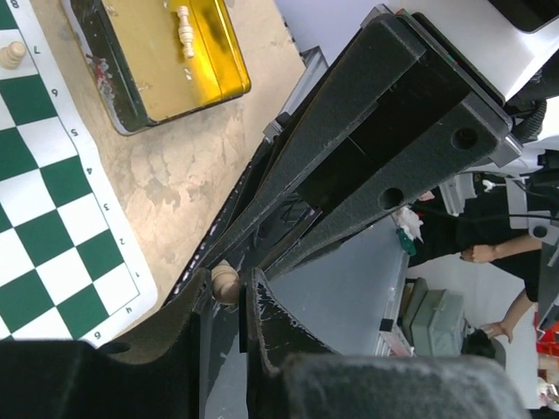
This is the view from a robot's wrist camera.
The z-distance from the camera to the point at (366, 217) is 15.2 centimetres.
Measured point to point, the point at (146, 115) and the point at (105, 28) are 7.8 centimetres apart.
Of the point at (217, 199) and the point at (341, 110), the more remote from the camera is the point at (217, 199).
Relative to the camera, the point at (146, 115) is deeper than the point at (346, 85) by 18.8 centimetres.
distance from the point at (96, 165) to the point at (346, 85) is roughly 27.9 centimetres
